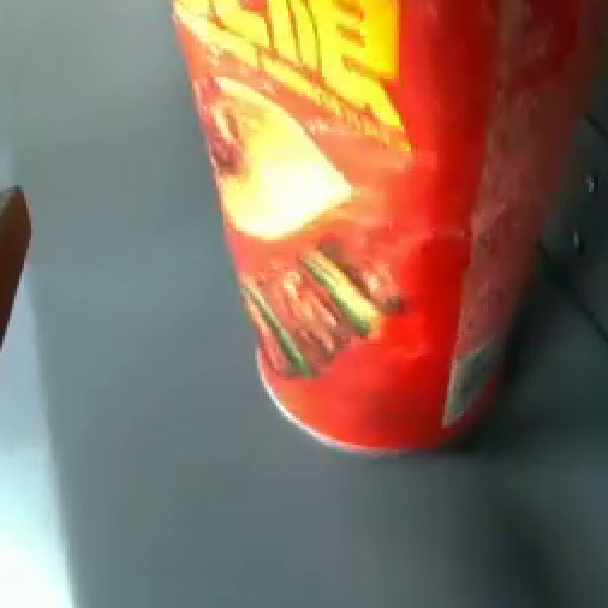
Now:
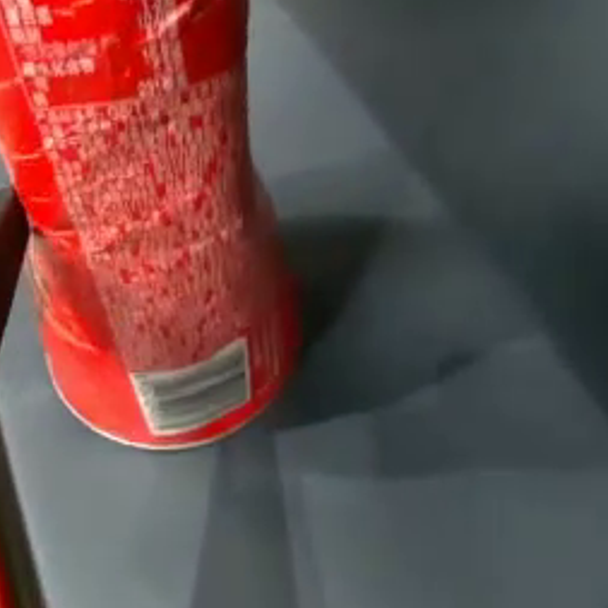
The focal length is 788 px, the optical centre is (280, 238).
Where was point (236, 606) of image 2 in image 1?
out of view
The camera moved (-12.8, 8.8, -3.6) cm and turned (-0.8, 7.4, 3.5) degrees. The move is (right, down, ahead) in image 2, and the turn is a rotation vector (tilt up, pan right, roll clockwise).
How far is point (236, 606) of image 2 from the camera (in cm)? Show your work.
Same point in image 1: out of view, so can't triangulate
Depth by eye ≈ 18.1 cm
